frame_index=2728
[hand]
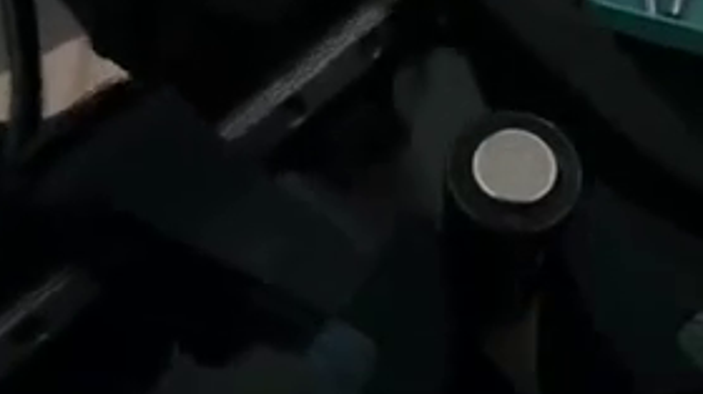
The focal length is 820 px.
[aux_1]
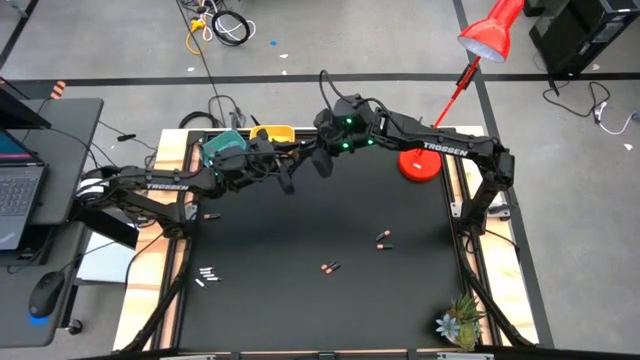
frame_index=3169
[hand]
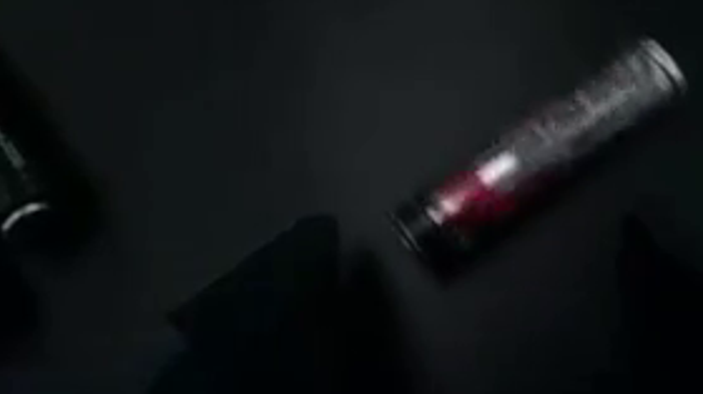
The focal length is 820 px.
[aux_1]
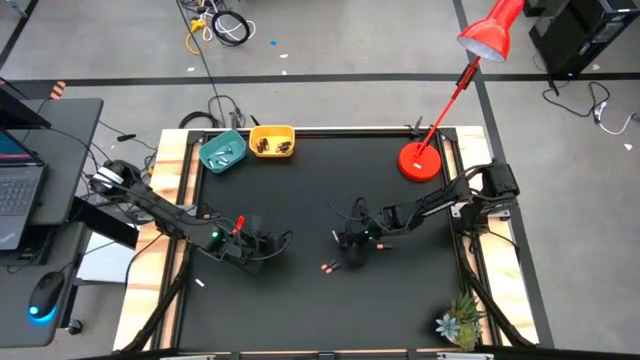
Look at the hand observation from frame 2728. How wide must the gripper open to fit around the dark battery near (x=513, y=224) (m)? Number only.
0.013
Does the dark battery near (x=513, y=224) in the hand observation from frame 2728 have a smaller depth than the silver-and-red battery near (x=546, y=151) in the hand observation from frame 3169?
Yes
